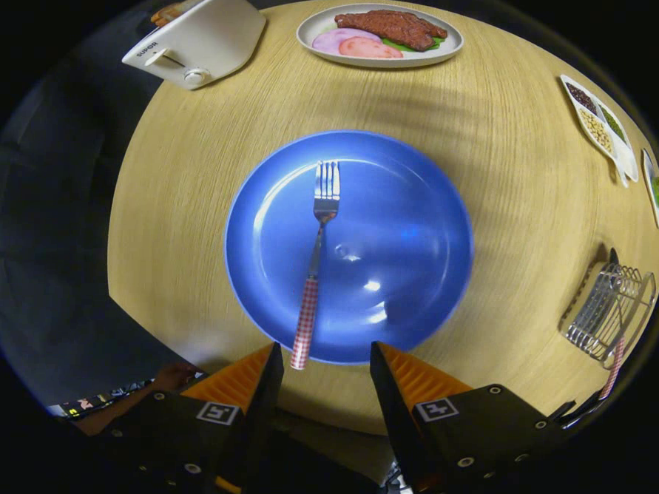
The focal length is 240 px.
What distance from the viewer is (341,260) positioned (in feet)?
0.680

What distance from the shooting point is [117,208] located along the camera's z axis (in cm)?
32.2

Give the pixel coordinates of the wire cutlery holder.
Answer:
(610, 308)

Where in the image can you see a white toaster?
(200, 38)

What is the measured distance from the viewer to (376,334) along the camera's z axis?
192 mm

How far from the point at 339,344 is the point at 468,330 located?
121 millimetres

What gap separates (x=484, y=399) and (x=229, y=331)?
0.885 ft

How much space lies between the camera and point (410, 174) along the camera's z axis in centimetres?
18.1

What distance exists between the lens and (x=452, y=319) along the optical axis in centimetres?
19.1

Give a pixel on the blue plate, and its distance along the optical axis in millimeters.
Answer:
(407, 249), 190 millimeters

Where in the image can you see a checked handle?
(614, 366)

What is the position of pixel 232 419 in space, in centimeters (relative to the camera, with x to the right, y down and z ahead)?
(-3.3, 6.7, 5.7)

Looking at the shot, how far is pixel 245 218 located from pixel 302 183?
0.209 ft

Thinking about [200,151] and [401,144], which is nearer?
[401,144]

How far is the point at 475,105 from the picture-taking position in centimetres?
16.9

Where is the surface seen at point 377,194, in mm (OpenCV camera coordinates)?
(40, -50, 194)

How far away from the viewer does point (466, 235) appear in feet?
0.512

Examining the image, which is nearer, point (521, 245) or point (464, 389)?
point (464, 389)

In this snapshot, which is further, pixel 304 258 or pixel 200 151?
pixel 200 151

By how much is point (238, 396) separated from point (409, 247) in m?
0.167

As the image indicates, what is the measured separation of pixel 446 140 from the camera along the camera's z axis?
18.3 centimetres
